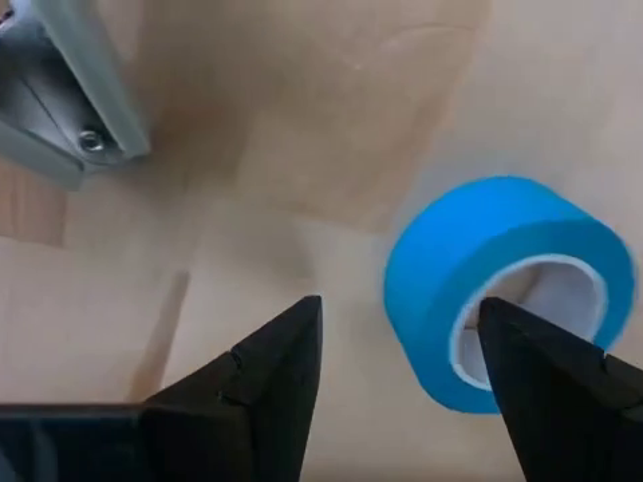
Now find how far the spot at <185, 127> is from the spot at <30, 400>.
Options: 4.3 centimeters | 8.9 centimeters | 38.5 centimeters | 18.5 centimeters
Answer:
8.9 centimeters
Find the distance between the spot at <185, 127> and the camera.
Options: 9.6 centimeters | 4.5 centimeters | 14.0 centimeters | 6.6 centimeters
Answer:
9.6 centimeters
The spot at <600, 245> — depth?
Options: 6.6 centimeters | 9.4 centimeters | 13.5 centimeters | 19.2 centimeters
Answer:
9.4 centimeters
